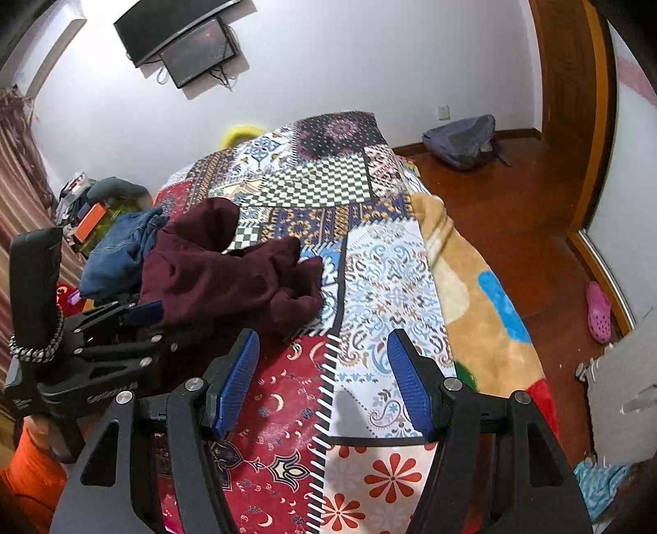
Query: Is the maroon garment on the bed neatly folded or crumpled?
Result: Crumpled in a heap
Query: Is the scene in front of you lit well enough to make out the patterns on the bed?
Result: Yes, the room is bright enough for the patterns to show clearly.
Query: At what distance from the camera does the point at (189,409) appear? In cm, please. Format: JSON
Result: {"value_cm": 6.2}
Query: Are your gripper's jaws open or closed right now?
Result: Open
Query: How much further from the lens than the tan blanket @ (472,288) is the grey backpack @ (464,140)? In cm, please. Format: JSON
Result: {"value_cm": 82.0}
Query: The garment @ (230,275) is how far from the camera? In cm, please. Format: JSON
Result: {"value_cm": 19.1}
